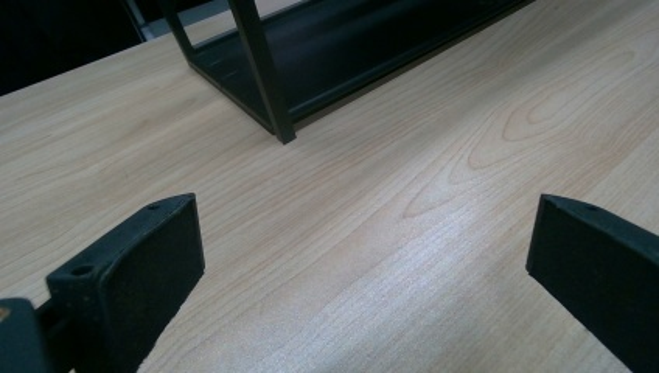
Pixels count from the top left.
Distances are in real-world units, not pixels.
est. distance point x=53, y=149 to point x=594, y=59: 0.292 m
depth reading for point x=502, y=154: 0.126 m
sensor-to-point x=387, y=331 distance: 0.087 m
